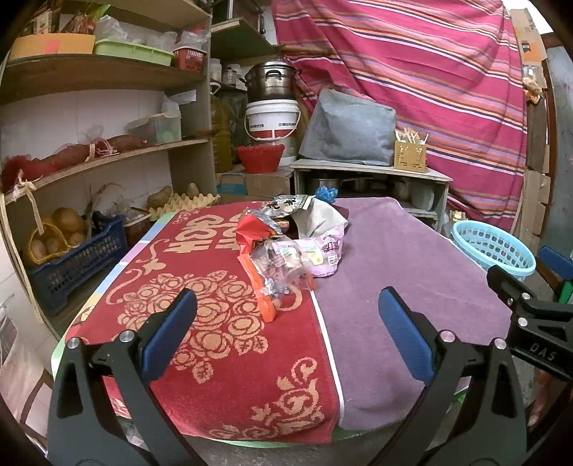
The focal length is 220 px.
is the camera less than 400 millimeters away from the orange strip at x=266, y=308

Yes

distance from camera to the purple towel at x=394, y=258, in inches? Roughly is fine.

14

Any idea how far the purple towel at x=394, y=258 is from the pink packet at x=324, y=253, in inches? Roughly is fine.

6

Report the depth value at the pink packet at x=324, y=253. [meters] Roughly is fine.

0.33

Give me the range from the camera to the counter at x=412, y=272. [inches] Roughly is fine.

12

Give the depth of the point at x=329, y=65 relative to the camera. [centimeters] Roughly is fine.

103

